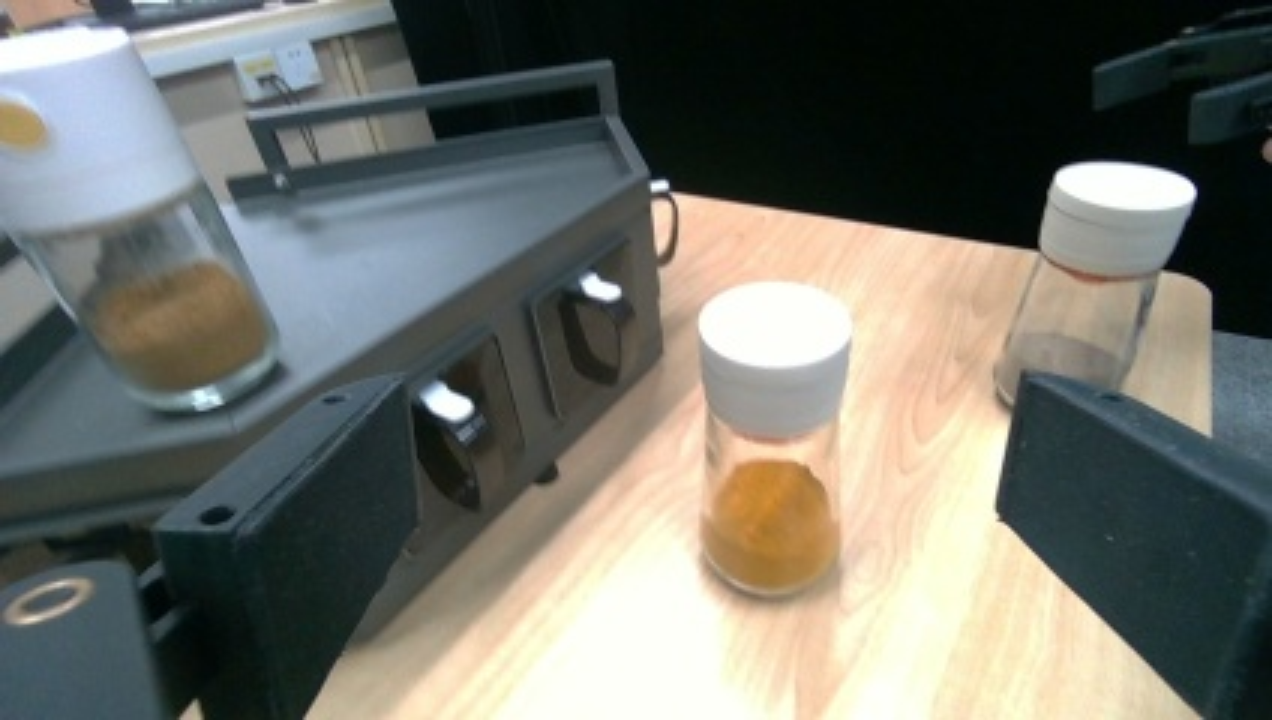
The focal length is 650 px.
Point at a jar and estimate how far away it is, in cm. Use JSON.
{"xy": [775, 325], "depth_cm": 26.5}
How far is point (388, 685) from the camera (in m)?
0.312
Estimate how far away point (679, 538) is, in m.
0.373
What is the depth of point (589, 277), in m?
0.363
